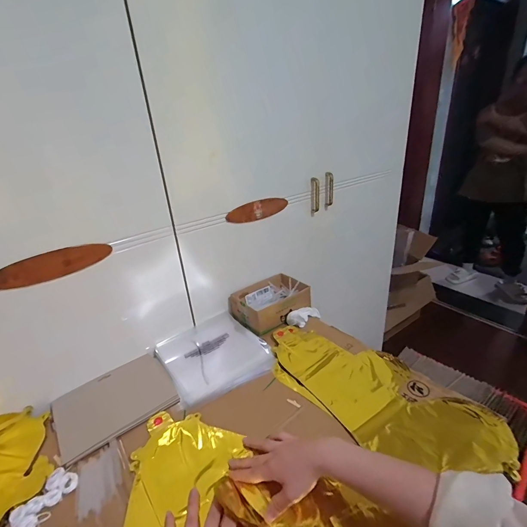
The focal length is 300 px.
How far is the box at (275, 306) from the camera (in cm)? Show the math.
Endpoints: (237, 320), (308, 285)
True size ≈ 21.6 cm
Size in the image = √((308 - 237)² + (320 - 285)²) = 79 px
Depth = focal length × true size / size in the image = 300 × 21.6 / 79 = 82.0 cm
